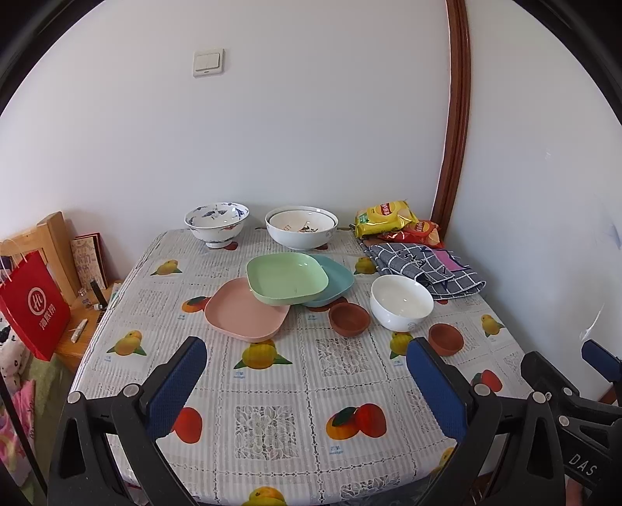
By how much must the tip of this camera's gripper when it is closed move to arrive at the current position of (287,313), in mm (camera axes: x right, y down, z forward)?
(-35, 43, 305)

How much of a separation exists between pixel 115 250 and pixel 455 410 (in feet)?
3.310

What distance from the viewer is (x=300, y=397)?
0.982 feet

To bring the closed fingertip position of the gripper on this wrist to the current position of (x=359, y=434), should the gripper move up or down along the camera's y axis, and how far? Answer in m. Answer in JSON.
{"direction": "down", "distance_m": 0.179}

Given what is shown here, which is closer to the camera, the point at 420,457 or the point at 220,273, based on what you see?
the point at 420,457

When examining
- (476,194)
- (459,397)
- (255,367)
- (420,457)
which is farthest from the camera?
(476,194)

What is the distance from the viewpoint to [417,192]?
2.528 ft

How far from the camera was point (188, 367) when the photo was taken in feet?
0.285

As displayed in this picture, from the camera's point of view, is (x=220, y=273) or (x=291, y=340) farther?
(x=220, y=273)

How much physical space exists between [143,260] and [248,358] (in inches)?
17.20

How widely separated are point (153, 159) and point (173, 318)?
52.0 cm

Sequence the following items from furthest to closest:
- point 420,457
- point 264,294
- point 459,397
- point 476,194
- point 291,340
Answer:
point 476,194
point 264,294
point 291,340
point 420,457
point 459,397

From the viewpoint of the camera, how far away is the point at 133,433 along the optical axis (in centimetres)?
4.3

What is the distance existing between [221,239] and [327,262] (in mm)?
274

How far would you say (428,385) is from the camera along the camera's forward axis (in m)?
0.083

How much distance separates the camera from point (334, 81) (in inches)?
20.94

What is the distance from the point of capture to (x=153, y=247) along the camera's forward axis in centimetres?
59.5

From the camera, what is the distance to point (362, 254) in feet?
2.079

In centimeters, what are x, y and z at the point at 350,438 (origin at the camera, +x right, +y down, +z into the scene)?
(5.6, 21.5, 25.0)

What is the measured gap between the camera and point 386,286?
45.2 cm

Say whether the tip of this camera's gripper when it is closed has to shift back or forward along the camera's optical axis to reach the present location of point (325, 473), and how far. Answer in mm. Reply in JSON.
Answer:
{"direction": "forward", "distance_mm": 78}

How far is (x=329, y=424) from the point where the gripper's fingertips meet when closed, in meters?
0.217

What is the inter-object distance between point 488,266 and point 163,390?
821 millimetres

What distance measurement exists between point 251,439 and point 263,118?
72.9cm

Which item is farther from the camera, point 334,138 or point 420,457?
point 334,138

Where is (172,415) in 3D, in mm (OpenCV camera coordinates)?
(-51, 55, 68)

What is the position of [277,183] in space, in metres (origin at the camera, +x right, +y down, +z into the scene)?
(-0.089, -0.265, 0.690)
